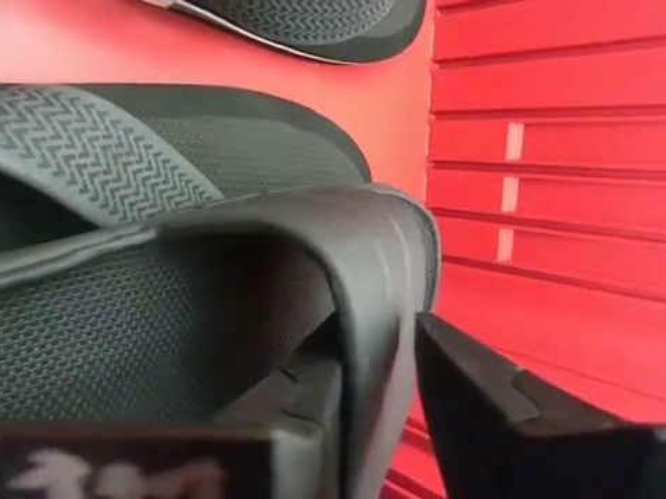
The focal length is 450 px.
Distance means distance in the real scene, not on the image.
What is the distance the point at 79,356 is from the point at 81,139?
50 millimetres

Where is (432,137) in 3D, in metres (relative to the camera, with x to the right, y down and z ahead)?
(0.067, -0.075, 0.302)

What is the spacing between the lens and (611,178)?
0.242 m

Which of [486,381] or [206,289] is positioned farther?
[206,289]

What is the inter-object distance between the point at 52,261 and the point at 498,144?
254 mm

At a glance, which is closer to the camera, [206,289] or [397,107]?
[206,289]

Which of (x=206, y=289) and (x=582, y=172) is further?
(x=582, y=172)

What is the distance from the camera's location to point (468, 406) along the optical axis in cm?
7.2

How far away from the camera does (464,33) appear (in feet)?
0.927

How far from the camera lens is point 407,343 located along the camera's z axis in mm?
112

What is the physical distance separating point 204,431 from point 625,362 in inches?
10.54

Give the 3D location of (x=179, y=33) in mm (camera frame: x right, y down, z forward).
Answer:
(-54, -76, 159)

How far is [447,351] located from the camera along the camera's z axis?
81 millimetres

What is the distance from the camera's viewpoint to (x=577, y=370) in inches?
9.75

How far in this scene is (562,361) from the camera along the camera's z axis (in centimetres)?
25.1

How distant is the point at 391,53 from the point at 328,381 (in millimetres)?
210

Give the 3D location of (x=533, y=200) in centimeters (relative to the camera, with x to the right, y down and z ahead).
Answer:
(12.1, -3.0, 26.8)

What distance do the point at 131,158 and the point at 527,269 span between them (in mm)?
234

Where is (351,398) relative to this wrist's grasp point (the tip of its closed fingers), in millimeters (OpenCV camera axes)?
(-8, 8, -28)

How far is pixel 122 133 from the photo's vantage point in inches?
4.46

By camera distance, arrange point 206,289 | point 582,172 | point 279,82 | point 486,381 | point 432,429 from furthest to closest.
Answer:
point 582,172 > point 279,82 > point 206,289 > point 432,429 > point 486,381

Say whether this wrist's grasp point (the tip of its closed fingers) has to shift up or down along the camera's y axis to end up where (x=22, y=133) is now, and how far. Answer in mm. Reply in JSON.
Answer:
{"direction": "up", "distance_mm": 44}

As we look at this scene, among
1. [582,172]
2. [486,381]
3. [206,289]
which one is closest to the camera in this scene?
[486,381]

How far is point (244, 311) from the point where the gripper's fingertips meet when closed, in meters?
0.041

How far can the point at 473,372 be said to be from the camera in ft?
0.236

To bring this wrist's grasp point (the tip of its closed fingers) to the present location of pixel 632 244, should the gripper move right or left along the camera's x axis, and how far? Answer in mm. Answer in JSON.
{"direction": "right", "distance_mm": 150}

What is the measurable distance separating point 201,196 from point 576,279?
21.9 centimetres
